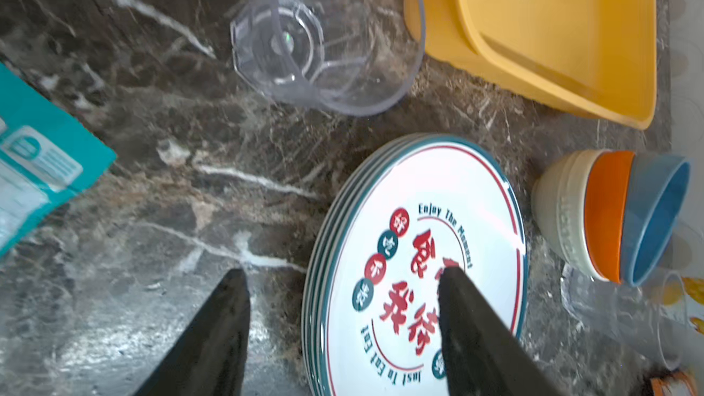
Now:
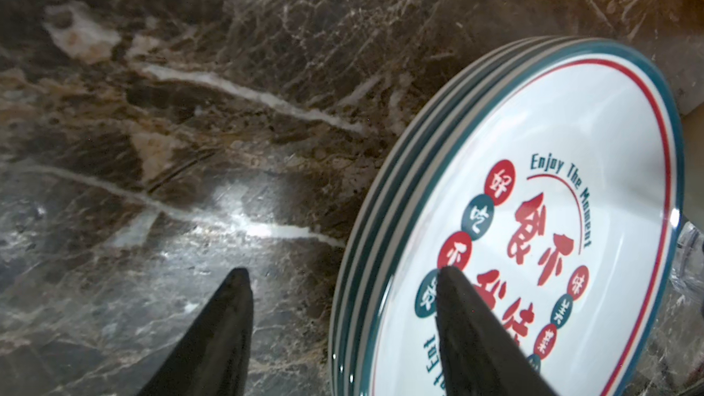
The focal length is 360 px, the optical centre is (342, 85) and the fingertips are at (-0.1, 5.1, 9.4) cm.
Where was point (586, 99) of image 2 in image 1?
[445, 169]
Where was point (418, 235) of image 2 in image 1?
[346, 254]
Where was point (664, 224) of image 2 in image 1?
[517, 248]
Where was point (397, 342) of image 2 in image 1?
[342, 327]
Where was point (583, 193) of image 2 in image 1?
[460, 229]
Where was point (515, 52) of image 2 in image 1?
[395, 145]
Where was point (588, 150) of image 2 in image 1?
[457, 200]
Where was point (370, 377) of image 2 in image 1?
[326, 352]
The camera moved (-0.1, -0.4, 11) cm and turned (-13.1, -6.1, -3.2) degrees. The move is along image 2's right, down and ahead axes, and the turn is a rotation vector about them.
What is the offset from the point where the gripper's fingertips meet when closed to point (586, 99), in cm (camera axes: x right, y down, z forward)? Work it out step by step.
Same point in image 1: (445, 169)
Lens distortion: small
Corrected for the turn = (445, 169) rotated by (13.1, 6.1, 3.2) degrees = (482, 93)
Parallax in x = 482 - 586 = -104 px
Pixels from centre = 482 - 342 = 140 px
Depth = (focal length · move right - pixels from centre · move ahead) / parallax = (360 · (-0.1) - 140 · 11) / (-104) = (-36 - 1540) / (-104) = -1576 / (-104) = 15.2 cm
Right of the camera = (x - centre x) · depth / focal length = (586 - 342) · 15.2 / 360 = 10.3 cm
Down from the camera = (y - centre y) · depth / focal length = (99 - 85) · 15.2 / 360 = 0.6 cm
Offset = (right, down, depth) - fingertips = (10.3, 0.6, 15.2) - (-0.1, 5.1, 9.4) = (10.4, -4.5, 5.8) cm
Is that point where the fingertips would close? no
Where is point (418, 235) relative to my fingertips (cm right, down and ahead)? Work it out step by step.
Same point in image 1: (346, 254)
Lens distortion: small, but non-square pixels can throw off triangulation
Estimated depth ≈ 10.5 cm
Right of the camera ≈ 2.2 cm
Down from the camera ≈ 4.1 cm
Offset = (right, down, depth) - fingertips = (2.2, 4.1, 10.5) - (-0.1, 5.1, 9.4) = (2.3, -1.0, 1.1) cm
Is that point where the fingertips would close? maybe
